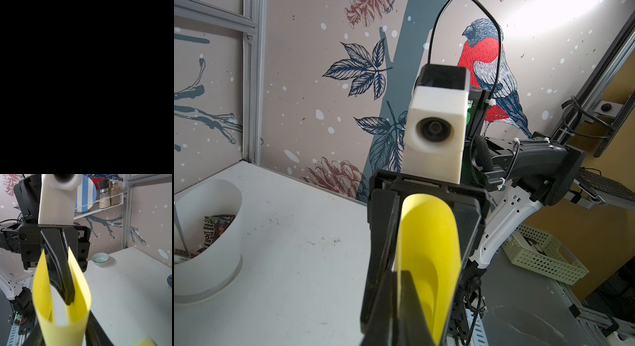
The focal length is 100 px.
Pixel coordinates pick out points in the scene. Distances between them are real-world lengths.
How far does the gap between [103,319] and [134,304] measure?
0.149 metres

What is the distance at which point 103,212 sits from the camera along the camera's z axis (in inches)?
28.04

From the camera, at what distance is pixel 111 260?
72.7 centimetres

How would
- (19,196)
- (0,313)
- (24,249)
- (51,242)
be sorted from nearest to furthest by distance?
(51,242) < (24,249) < (19,196) < (0,313)

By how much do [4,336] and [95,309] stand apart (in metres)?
0.438

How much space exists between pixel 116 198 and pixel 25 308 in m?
0.734

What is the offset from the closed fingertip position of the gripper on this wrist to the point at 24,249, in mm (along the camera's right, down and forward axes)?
(-66, -64, 27)

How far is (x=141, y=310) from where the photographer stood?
0.447 meters

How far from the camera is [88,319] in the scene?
78 mm

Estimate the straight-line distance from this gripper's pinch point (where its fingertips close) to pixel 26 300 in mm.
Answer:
438

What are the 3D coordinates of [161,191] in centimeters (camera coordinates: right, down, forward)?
(35.8, -31.3, 55.0)

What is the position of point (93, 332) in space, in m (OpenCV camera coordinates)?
(0.004, 0.045, 0.067)

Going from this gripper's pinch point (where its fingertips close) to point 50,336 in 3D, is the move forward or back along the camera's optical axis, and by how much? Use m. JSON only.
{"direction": "back", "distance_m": 0.043}

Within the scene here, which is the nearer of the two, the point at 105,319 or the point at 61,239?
the point at 61,239

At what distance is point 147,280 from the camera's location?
0.562 meters

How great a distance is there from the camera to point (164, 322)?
0.409 meters

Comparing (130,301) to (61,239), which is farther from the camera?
(130,301)

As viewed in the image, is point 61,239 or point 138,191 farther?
point 138,191

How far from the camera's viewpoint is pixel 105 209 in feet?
2.328

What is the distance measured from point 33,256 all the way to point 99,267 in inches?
23.09

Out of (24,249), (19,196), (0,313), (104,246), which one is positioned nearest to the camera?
(24,249)

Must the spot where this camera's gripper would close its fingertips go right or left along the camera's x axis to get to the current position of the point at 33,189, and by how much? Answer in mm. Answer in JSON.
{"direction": "left", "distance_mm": 72}

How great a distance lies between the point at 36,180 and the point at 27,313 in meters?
0.521

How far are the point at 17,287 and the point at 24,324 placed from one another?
0.178 meters

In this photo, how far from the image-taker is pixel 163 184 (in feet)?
1.747

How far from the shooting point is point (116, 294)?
1.681 ft

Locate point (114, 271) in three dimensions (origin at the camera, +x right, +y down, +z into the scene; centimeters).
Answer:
(16.6, 6.4, 64.4)
